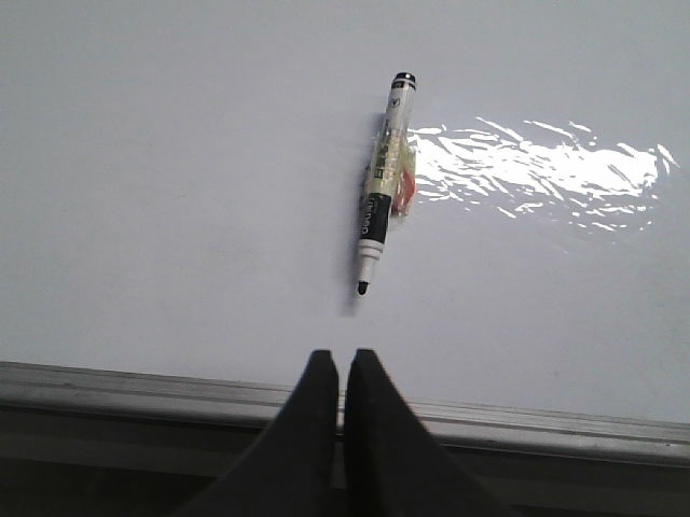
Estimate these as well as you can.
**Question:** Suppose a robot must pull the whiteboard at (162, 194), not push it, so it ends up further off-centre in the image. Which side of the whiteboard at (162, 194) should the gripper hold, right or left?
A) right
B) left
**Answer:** B) left

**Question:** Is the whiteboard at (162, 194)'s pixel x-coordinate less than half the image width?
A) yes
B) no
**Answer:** A) yes

